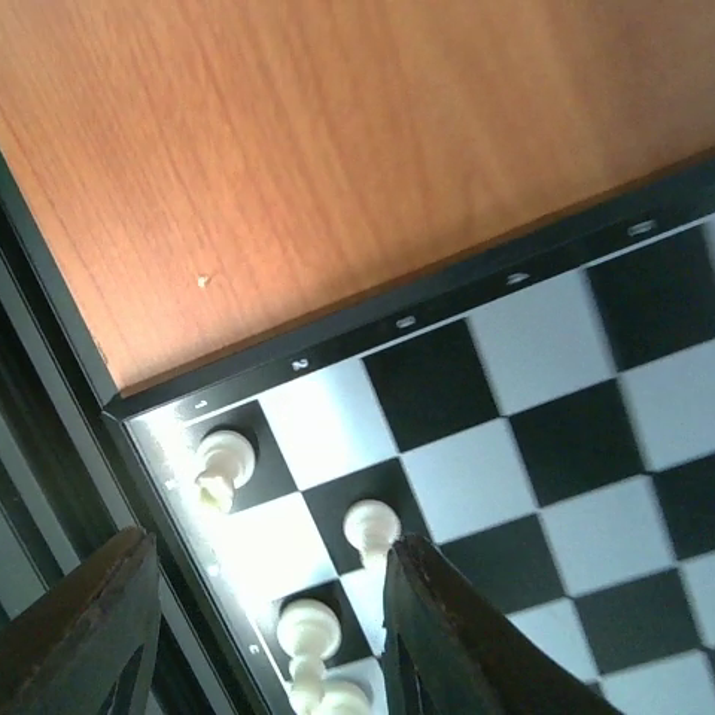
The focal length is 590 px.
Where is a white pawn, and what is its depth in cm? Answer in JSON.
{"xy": [370, 525], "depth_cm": 16.8}
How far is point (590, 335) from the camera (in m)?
0.16
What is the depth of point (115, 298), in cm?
18.2
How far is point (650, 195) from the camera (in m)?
0.15
